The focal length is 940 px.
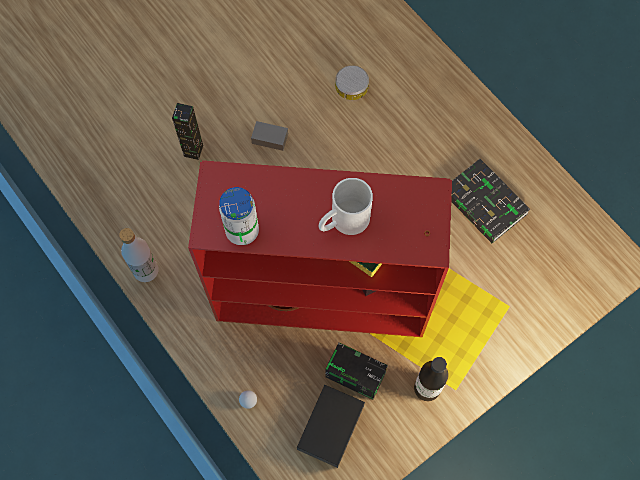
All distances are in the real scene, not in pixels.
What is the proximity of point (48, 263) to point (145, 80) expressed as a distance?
101.3 cm

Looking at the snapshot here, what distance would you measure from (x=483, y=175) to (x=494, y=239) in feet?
0.53

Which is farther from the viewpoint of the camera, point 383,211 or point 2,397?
point 2,397

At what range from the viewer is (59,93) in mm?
2371

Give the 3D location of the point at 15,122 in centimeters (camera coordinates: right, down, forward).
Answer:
(-76.2, -29.4, 234.2)

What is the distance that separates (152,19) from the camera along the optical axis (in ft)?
8.04

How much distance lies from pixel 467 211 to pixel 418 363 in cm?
38.4

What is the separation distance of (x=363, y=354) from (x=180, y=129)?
26.27 inches

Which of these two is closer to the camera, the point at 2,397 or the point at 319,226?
the point at 319,226

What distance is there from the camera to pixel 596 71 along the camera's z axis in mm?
3399

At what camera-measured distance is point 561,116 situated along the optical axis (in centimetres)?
333.4

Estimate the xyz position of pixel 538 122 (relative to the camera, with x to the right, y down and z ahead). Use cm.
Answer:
(77.7, -41.8, 332.5)

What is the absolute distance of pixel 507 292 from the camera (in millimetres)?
2179

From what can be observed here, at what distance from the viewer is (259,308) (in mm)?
2159

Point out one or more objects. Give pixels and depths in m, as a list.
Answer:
- bottle (431, 379): 1.938 m
- mug (349, 201): 1.730 m

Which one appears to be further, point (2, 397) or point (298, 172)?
point (2, 397)

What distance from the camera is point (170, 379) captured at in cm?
299.8

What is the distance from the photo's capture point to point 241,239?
167.1cm
